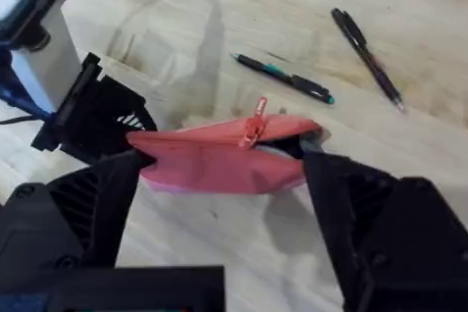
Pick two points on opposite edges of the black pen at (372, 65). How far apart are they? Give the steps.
True size ~ 14.1 cm
Opposite edges: (337, 9), (402, 112)
Size in pixels = sqrt((402 - 337)**2 + (112 - 9)**2) = 122 px
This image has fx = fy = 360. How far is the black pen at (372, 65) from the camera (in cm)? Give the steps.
Distance = focal length * true size / size in pixels = 360 * 14.1 / 122 = 41.6 cm
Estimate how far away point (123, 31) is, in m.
0.542
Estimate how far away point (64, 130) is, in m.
0.338
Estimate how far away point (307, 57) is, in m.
0.434
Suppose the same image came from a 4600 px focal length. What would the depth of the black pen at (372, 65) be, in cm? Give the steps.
Distance = focal length * true size / size in pixels = 4600 * 14.1 / 122 = 531.6 cm
